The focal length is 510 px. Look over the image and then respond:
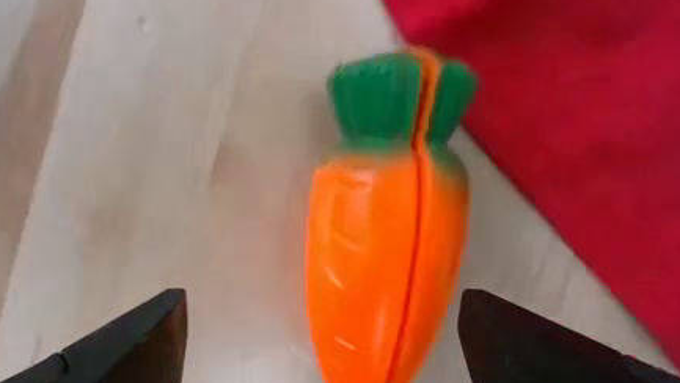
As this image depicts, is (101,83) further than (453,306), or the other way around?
(453,306)

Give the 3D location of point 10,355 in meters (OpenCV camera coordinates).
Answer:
(-0.095, 0.047, 0.134)

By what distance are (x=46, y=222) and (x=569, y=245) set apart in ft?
0.50

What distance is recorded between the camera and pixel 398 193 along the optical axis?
112mm

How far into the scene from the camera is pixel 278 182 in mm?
144

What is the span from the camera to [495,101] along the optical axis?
149mm

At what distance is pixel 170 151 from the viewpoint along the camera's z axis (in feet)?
0.45

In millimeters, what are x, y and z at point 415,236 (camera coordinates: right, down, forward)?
(16, 10, 112)

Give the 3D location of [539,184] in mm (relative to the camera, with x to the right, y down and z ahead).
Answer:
(57, -2, 154)

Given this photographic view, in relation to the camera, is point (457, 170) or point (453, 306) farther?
point (453, 306)

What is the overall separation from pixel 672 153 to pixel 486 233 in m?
0.06

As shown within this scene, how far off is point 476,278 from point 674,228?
61 mm

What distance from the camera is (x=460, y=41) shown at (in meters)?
0.14

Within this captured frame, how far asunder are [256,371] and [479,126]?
0.315ft

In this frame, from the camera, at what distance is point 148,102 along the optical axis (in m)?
0.14

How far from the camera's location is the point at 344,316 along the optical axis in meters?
0.12

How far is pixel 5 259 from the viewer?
0.13m

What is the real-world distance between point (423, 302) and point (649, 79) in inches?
3.83

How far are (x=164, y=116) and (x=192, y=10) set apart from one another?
2.9 centimetres

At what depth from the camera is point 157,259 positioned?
0.14 meters

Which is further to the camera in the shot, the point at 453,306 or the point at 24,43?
the point at 453,306
